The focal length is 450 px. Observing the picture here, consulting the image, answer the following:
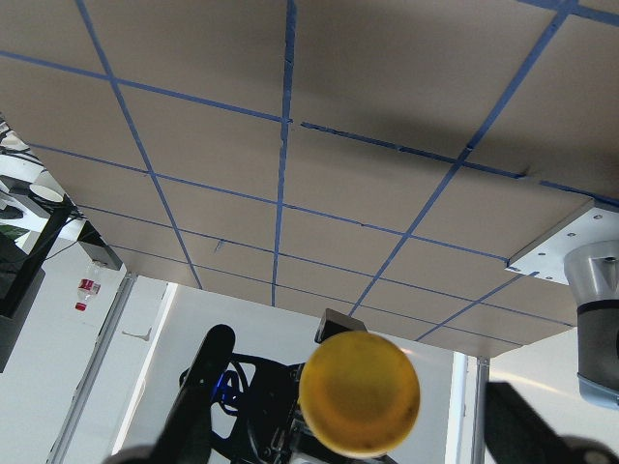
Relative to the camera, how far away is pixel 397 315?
123.4cm

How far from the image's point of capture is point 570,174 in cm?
57.9

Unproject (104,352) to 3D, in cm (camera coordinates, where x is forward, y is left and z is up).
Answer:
(138.2, 63.4, -36.6)

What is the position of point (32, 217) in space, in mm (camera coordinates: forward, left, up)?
(1237, 769, 43)

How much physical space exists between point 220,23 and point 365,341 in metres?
0.393

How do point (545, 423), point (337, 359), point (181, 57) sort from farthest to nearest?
1. point (181, 57)
2. point (337, 359)
3. point (545, 423)

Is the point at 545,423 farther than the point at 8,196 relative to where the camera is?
No

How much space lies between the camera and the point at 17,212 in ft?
4.028

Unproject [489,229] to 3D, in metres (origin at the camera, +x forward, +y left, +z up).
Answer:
(0.745, -0.297, 0.006)

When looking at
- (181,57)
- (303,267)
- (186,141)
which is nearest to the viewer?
(181,57)

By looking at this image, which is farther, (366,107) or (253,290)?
(253,290)

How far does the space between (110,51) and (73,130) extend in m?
0.224

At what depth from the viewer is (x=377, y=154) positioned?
624mm

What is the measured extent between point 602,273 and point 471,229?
0.197 m

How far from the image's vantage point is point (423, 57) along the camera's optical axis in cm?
46.5

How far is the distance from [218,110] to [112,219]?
543 millimetres

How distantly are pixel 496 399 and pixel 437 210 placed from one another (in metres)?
0.611

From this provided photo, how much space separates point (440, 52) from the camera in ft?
1.494

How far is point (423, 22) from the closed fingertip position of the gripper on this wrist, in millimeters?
386

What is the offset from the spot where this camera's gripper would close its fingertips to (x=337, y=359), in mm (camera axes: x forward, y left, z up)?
(68, -1, -6)

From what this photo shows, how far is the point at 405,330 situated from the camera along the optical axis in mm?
1343

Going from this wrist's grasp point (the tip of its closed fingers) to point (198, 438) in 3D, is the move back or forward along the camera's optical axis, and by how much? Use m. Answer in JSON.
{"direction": "back", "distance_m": 0.028}

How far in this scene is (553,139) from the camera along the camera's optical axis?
531mm

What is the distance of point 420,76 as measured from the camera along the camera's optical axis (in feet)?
1.603

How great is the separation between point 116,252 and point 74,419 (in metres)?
0.526

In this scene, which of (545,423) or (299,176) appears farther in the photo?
(299,176)

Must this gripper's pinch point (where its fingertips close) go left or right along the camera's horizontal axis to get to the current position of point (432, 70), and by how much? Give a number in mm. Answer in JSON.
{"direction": "right", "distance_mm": 117}
